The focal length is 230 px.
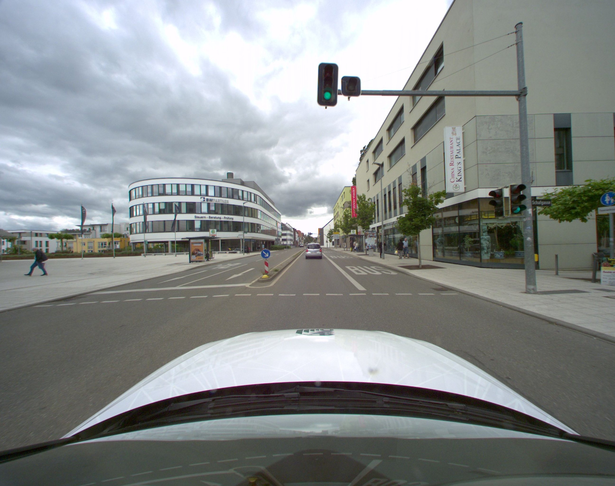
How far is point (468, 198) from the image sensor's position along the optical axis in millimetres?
12563

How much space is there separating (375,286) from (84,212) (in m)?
50.4

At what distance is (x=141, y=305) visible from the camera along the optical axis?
244 inches

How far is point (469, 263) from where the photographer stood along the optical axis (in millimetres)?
12545

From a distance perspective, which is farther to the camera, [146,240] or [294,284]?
[146,240]

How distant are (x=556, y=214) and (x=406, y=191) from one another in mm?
6101

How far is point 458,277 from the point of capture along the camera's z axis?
372 inches

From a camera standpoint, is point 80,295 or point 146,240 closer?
point 80,295

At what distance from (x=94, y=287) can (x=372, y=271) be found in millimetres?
12734

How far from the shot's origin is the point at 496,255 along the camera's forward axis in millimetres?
12029

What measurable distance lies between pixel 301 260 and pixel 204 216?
3456cm

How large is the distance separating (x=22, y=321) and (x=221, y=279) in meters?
5.83

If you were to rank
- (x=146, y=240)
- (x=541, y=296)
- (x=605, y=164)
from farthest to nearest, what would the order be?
(x=146, y=240)
(x=605, y=164)
(x=541, y=296)

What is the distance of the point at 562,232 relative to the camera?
1178cm

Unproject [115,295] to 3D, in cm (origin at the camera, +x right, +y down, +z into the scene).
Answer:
(-704, 190, 824)

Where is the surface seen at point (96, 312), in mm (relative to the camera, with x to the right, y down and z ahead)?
(-5448, 1758, 5817)

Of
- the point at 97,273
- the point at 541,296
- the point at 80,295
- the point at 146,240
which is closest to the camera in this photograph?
the point at 541,296

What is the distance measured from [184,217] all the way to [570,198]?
5190 cm

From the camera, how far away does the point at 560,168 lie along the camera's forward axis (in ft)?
39.5

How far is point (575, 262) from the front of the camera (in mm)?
11786

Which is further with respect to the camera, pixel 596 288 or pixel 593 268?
pixel 593 268

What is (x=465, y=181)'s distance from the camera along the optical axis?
1275 centimetres

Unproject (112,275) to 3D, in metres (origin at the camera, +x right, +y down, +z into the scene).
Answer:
(-13.06, 2.16, 15.05)
